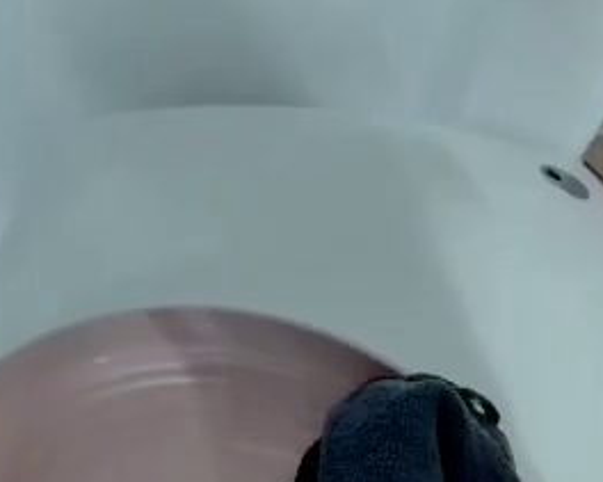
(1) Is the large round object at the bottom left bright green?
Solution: No, it's pinkish.
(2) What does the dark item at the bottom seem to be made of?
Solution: It seems to be made of soft, textured fabric.
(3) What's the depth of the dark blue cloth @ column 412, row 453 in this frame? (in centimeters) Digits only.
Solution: 7.3
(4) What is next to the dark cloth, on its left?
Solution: The pinkish round object.
